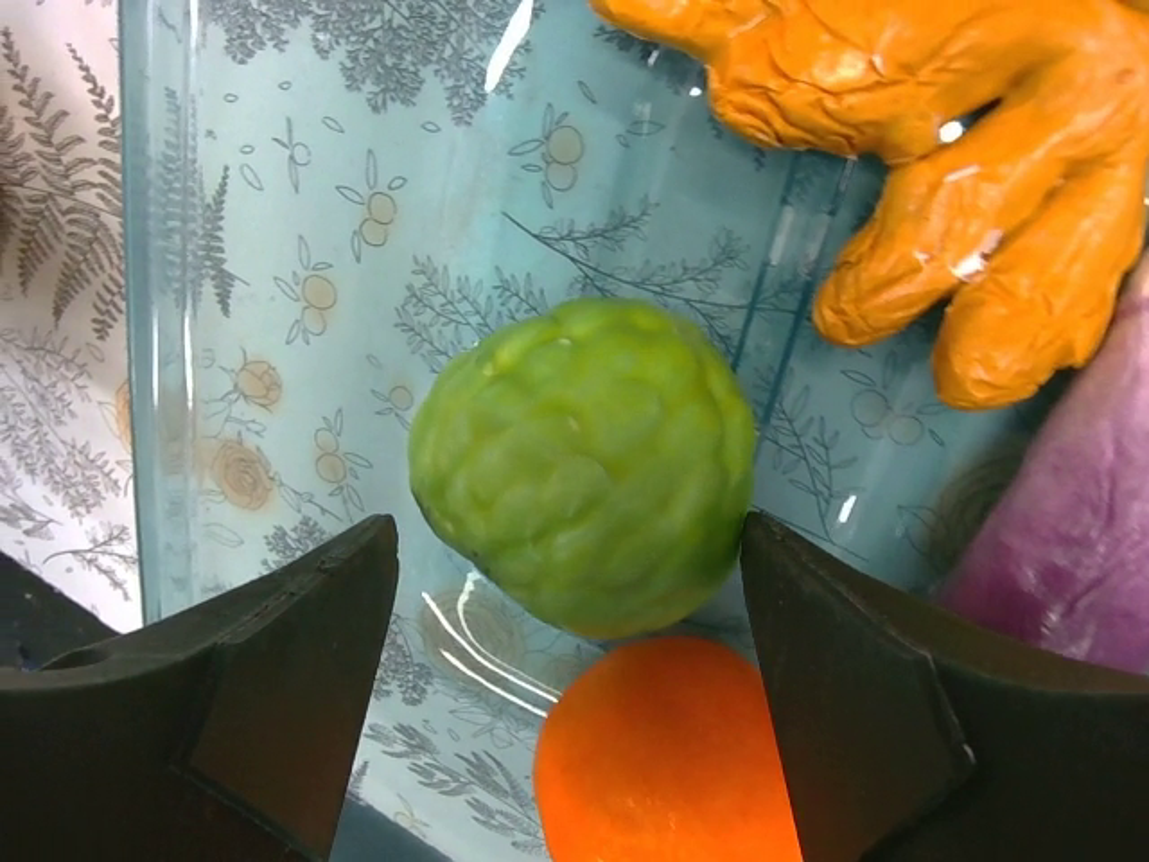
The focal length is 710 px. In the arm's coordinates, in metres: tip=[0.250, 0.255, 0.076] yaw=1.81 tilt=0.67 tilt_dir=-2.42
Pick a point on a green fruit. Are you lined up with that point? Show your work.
Green fruit: pixel (580, 453)
Where the gripper would land if it went straight down: (568, 529)
Offset right in the picture: about 0.004 m
Offset up in the picture: about 0.020 m
Picture right, in the arm's axes = (cos(yaw), sin(yaw)) = (cos(1.81), sin(1.81)) = (-0.237, 0.972)
Picture up, in the arm's axes = (-sin(yaw), cos(yaw)) = (-0.972, -0.237)
Move = offset right * picture right + offset up * picture up = 0.004 * (-0.237, 0.972) + 0.020 * (-0.972, -0.237) = (-0.020, -0.001) m
New position = tip + move = (0.250, 0.255) + (-0.020, -0.001) = (0.230, 0.254) m
Distance to move = sqrt((-0.020)^2 + (-0.001)^2) = 0.02002 m
Lined up (within 0.02 m)? 0.02002 >= 0.02, so no
